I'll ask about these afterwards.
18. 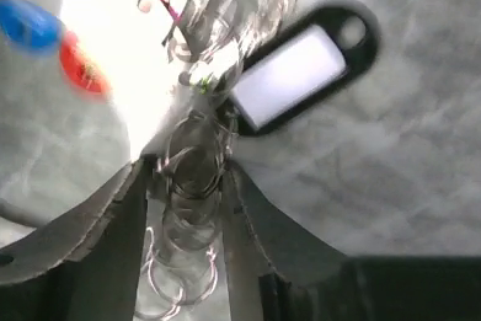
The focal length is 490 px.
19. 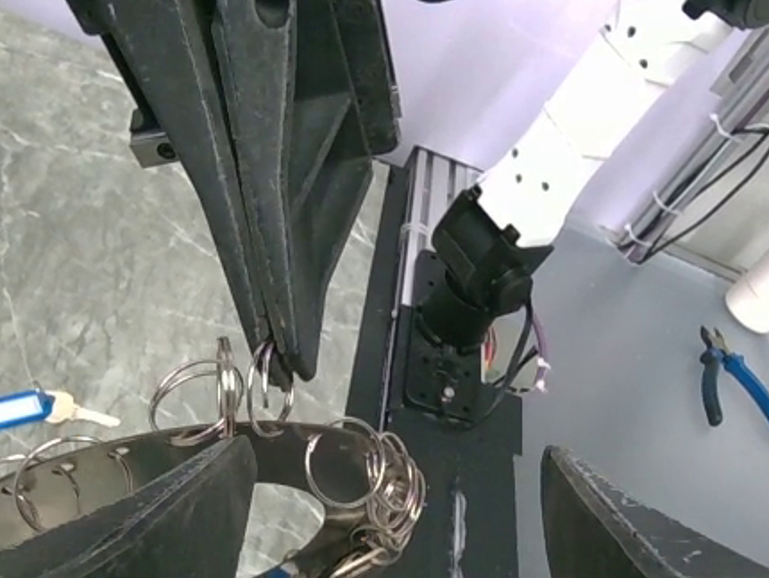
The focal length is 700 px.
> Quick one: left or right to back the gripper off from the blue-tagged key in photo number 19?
right
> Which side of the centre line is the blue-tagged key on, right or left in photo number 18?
left
